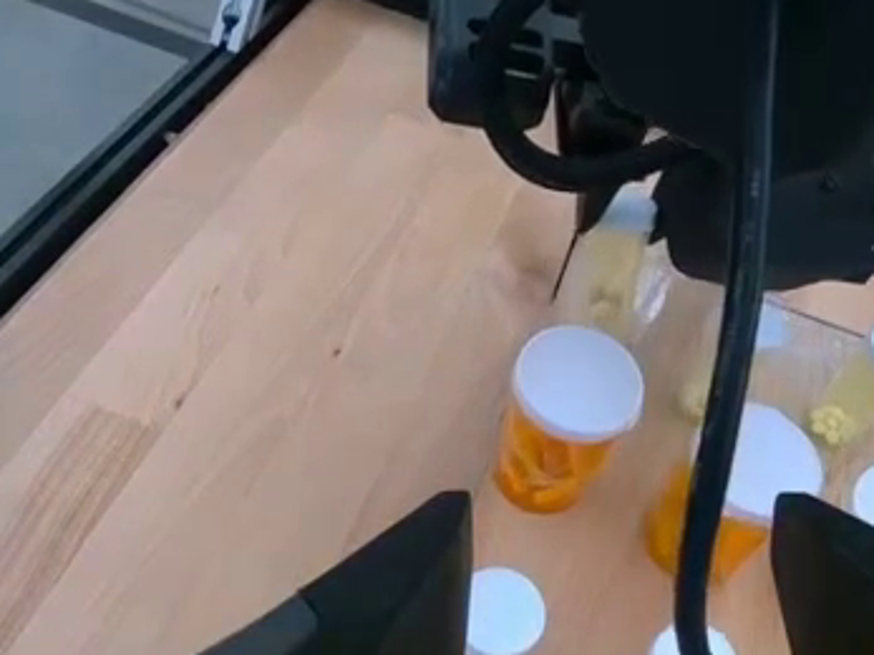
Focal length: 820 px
Prompt: Where is the pink bottle @ (507, 600) left-right relative to the gripper fingers, and how far, in centimeters?
Response: Left 2.0 centimetres.

Prompt: Would a 7 centimetres advance of the TCP along its approach vector fall short of the pink bottle @ (507, 600)?
Response: Yes.

